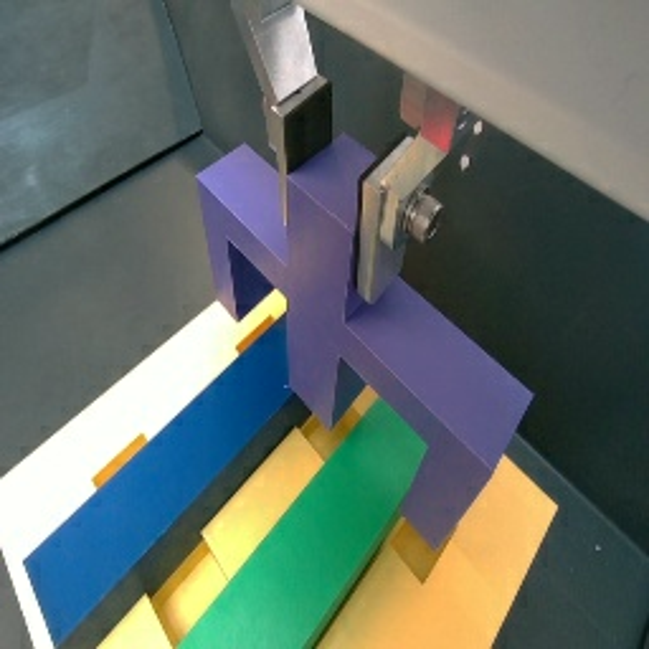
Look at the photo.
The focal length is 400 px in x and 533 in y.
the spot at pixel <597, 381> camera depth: 0.256 m
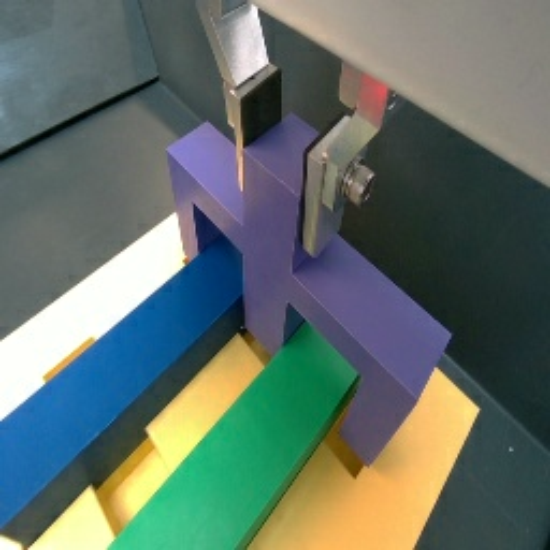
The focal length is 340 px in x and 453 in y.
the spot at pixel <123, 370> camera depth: 0.176 m
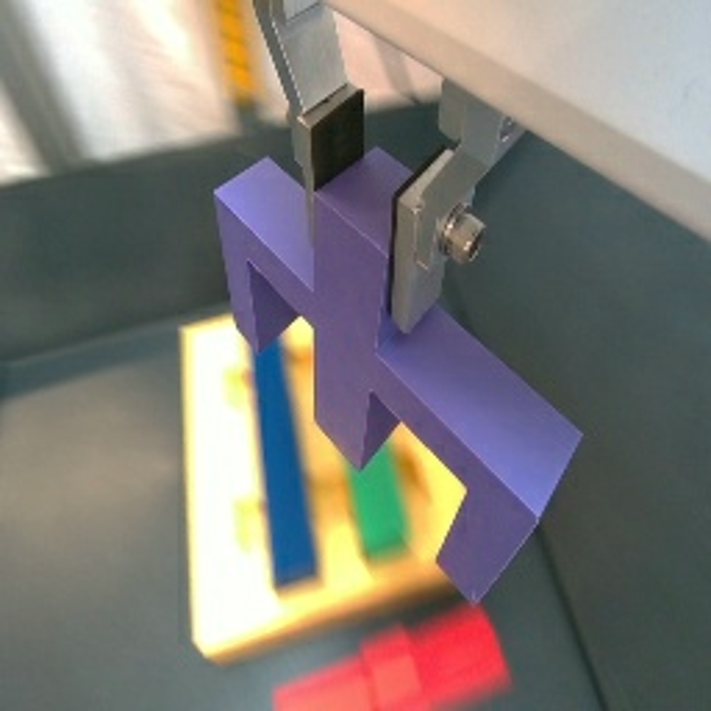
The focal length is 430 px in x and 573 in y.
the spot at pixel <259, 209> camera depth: 0.182 m
